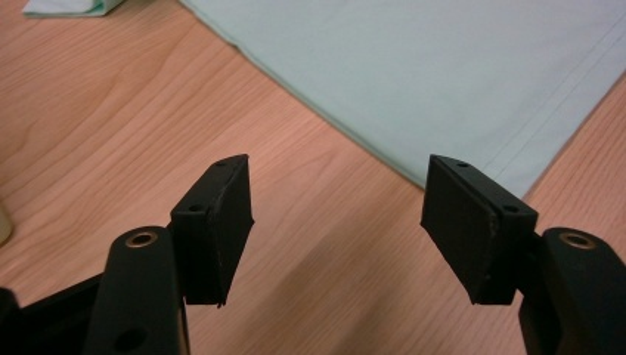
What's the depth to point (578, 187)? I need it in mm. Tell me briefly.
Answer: From the viewpoint of this photo, point (578, 187) is 133 mm away.
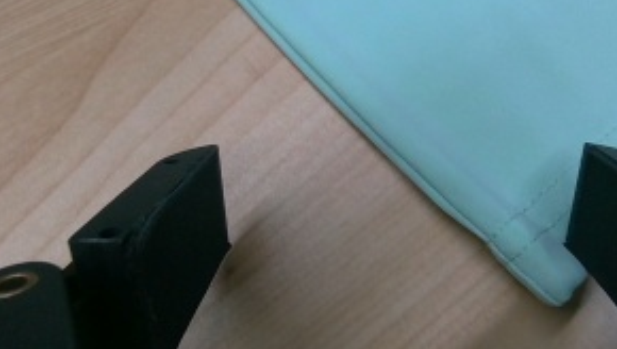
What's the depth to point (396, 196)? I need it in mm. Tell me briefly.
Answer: From the viewpoint of this photo, point (396, 196) is 106 mm away.
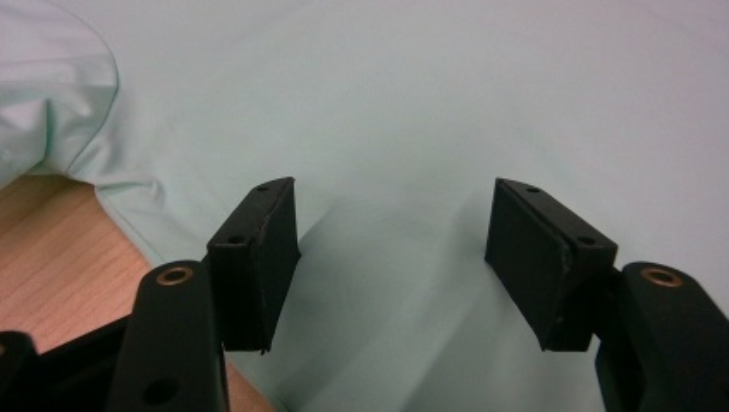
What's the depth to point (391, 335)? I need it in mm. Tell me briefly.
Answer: From the viewpoint of this photo, point (391, 335) is 135 mm away.
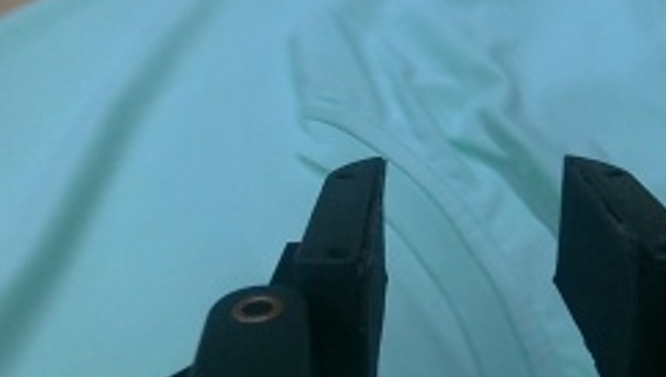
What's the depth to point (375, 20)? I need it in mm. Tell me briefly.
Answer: From the viewpoint of this photo, point (375, 20) is 194 mm away.
